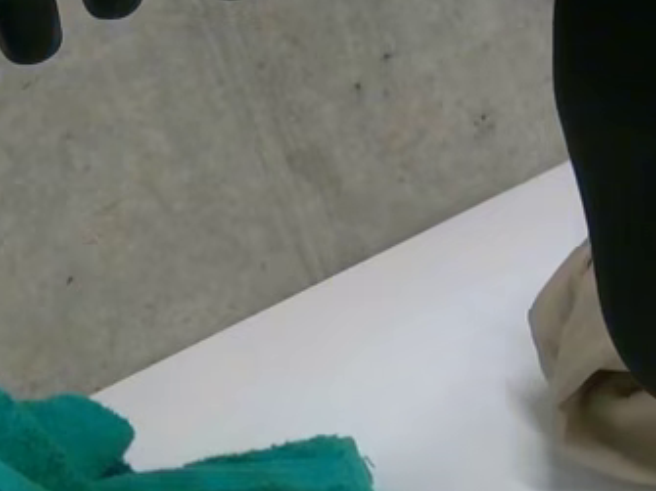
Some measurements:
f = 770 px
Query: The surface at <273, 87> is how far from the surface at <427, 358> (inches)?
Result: 12.3 in
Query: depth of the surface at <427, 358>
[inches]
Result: 19.2 in
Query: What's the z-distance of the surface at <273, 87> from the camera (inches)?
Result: 27.1 in
